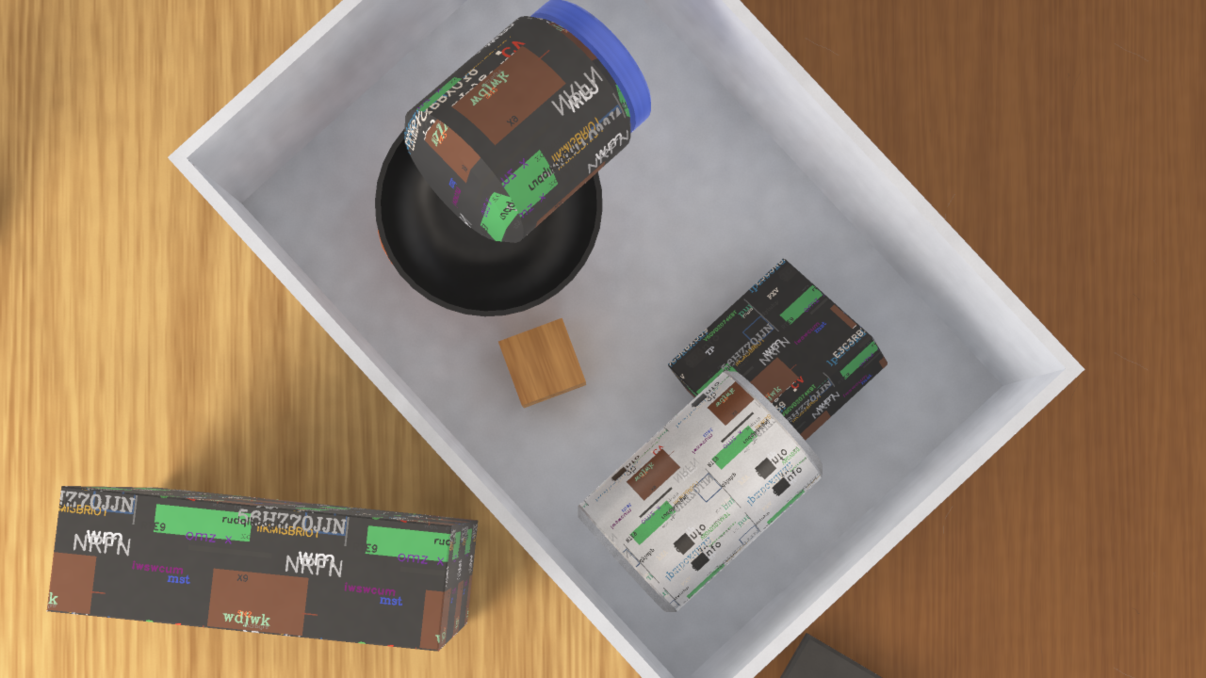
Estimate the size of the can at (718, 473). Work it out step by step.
Real size ≈ 11.0 cm
Endpoints: (620, 564), (782, 415)
Size in the image = √((782 − 620)² + (564 − 415)²) = 220 px
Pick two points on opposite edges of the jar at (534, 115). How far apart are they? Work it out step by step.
Real size ≈ 12.0 cm
Endpoints: (439, 197), (620, 42)
Size in the image = √((620 − 439)² + (197 − 42)²) = 238 px
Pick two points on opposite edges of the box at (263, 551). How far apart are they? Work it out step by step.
Real size ≈ 6.1 cm
Endpoints: (255, 632), (269, 499)
Size in the image = √((269 − 255)² + (632 − 499)²) = 134 px
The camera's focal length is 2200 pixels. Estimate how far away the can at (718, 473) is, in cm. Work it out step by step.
Distance from the camera = focal length × real size ÷ size in the image = 2200 × 11.0 ÷ 220 = 110.0 cm
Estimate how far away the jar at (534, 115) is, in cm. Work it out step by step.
Distance from the camera = focal length × real size ÷ size in the image = 2200 × 12.0 ÷ 238 = 110.9 cm
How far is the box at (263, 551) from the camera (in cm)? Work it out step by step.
Distance from the camera = focal length × real size ÷ size in the image = 2200 × 6.1 ÷ 134 = 100.1 cm
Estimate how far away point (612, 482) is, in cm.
111.2
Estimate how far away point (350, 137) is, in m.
1.246
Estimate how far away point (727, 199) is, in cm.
124.4
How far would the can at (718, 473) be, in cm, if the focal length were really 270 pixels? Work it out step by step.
Distance from the camera = focal length × real size ÷ size in the image = 270 × 11.0 ÷ 220 = 13.5 cm
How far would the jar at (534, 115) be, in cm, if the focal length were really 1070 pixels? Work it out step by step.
Distance from the camera = focal length × real size ÷ size in the image = 1070 × 12.0 ÷ 238 = 53.9 cm
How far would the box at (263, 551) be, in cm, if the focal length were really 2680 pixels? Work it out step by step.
Distance from the camera = focal length × real size ÷ size in the image = 2680 × 6.1 ÷ 134 = 122.0 cm
